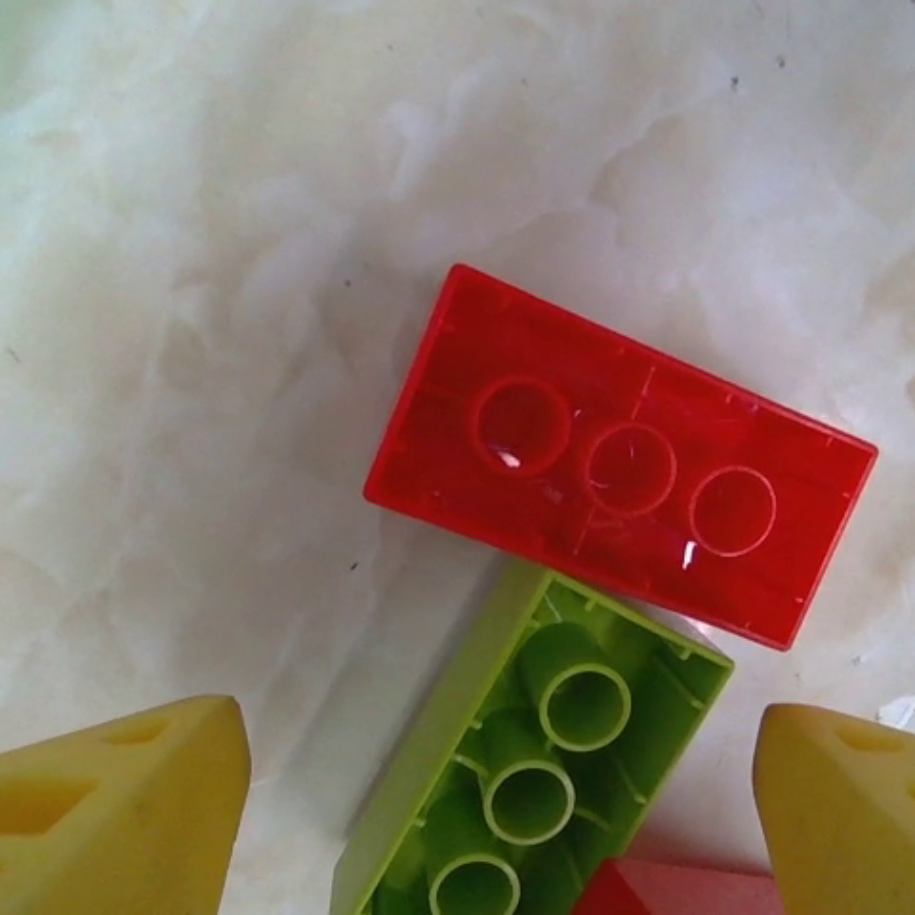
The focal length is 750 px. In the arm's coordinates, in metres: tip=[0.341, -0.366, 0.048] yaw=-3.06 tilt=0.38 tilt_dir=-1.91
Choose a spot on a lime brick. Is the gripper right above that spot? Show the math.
Lime brick: at (540, 765)
Where the gripper would land: (488, 696)
Offset right in the image ≈ 0.007 m
Offset up in the image ≈ -0.010 m
Image right, in the arm's axes = (cos(yaw), sin(yaw)) = (cos(-3.06), sin(-3.06)) = (-0.997, -0.082)
Image up, in the arm's axes = (-sin(yaw), cos(yaw)) = (0.082, -0.997)
Move = offset right × image right + offset up × image up = 0.007 × (-0.997, -0.082) + (-0.010) × (0.082, -0.997) = (-0.008, 0.009) m
Goal = tip + move = (0.341, -0.366) + (-0.008, 0.009) = (0.333, -0.357) m
Length of the move = √((-0.008)² + 0.009²) = 0.012 m
Lined up (within 0.02 m)? 0.012 < 0.02, so yes
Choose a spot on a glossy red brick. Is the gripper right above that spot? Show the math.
Glossy red brick: at (622, 452)
Where the gripper would land: (488, 696)
Offset right in the image ≈ 0.017 m
Offset up in the image ≈ 0.036 m
Image right, in the arm's axes = (cos(yaw), sin(yaw)) = (cos(-3.06), sin(-3.06)) = (-0.997, -0.082)
Image up, in the arm's axes = (-sin(yaw), cos(yaw)) = (0.082, -0.997)
Move = offset right × image right + offset up × image up = 0.017 × (-0.997, -0.082) + 0.036 × (0.082, -0.997) = (-0.014, -0.037) m
Goal = tip + move = (0.341, -0.366) + (-0.014, -0.037) = (0.327, -0.403) m
Length of the move = √((-0.014)² + (-0.037)²) = 0.040 m
Lined up (within 0.02 m)? 0.040 ≥ 0.02, so no
